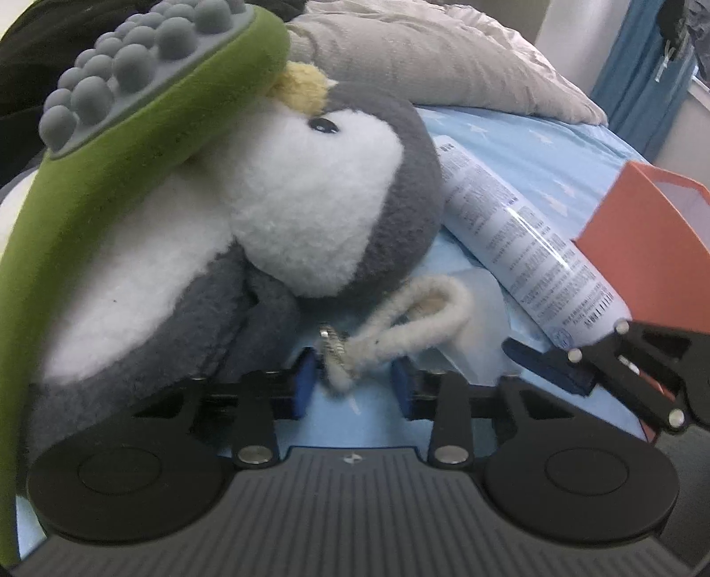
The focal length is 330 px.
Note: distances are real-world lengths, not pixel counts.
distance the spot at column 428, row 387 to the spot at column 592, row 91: 2477 mm.
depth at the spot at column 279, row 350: 134 mm.
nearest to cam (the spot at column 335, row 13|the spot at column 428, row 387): The spot at column 428, row 387.
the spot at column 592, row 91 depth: 1526 mm.
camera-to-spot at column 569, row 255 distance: 178 mm.
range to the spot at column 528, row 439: 60 mm.
